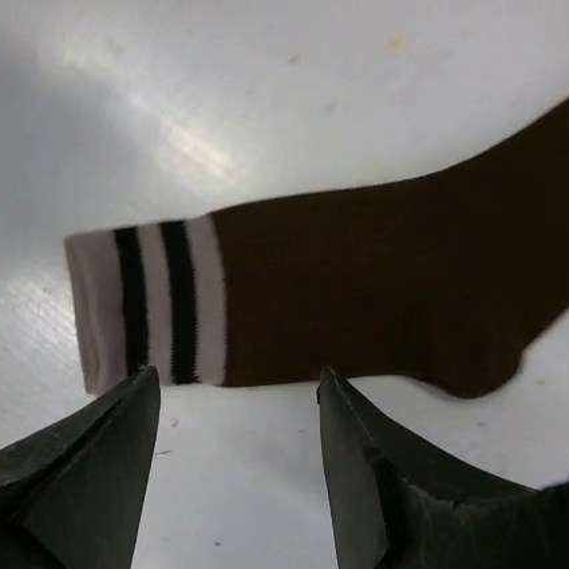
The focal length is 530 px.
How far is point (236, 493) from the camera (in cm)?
23.8
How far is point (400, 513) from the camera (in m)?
0.06
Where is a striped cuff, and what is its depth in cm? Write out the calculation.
Pixel: (147, 281)
Edges: (139, 226), (160, 376)
Apparent size = sqrt((160 - 139)^2 + (376 - 226)^2) = 151 px
True size: about 6.7 cm
Distance from the camera = focal length * true size / apparent size = 530 * 6.7 / 151 = 23.5 cm
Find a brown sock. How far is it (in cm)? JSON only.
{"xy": [427, 277], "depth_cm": 22.5}
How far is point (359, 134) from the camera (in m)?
0.23
